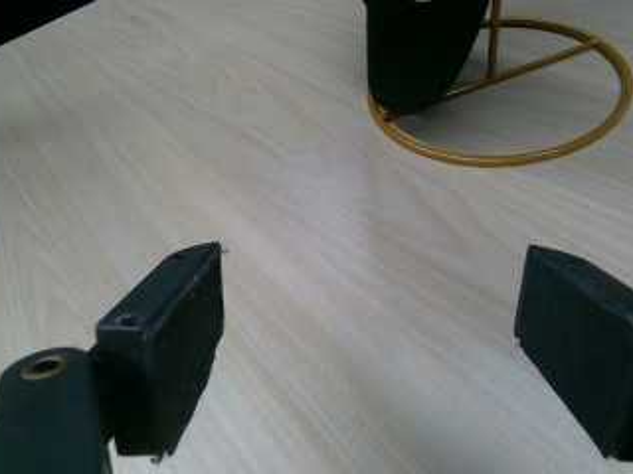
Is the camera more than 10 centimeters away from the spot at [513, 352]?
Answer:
yes
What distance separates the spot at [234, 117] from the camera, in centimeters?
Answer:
Roughly 31.2 centimeters.
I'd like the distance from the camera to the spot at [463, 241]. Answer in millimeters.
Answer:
Estimated at 204 millimeters.
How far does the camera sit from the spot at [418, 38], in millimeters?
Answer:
191 millimeters from the camera.
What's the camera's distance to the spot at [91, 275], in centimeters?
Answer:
24.3 centimeters, roughly.
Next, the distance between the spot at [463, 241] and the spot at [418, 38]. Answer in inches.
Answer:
3.8 inches
